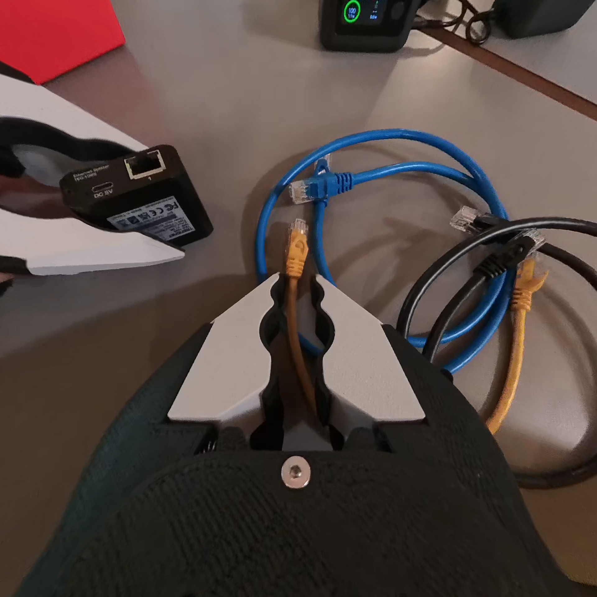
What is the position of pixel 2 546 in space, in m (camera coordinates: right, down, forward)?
(-0.132, 0.111, 0.112)

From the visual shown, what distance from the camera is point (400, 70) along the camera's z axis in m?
0.22

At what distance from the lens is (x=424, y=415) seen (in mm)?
64

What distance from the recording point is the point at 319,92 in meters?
0.20

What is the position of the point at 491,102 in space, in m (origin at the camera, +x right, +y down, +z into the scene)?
(0.161, -0.164, 0.210)

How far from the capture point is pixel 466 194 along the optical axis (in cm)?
18.1

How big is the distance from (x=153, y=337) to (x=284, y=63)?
9.61 inches

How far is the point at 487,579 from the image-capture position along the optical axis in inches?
1.49

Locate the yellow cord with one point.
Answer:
(291, 309)

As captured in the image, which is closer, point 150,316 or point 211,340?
point 211,340

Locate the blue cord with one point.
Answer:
(404,136)

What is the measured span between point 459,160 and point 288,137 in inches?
4.82

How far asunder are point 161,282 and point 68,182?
2.43 inches

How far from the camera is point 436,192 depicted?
0.18 m

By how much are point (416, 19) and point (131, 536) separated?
14.02 inches

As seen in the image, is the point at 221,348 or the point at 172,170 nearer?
the point at 221,348

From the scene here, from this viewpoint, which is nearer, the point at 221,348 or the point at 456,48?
the point at 221,348

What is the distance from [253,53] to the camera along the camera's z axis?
215mm

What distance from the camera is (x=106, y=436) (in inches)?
2.38
